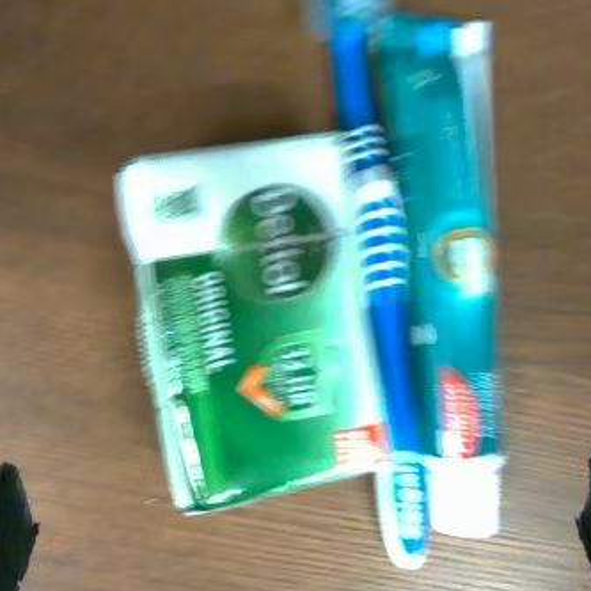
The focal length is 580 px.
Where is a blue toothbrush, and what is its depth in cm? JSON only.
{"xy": [378, 217], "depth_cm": 15.7}
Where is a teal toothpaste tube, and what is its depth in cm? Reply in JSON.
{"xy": [435, 50], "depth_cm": 16.2}
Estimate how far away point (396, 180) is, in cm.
15.9
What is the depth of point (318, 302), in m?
0.140
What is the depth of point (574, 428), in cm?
18.2
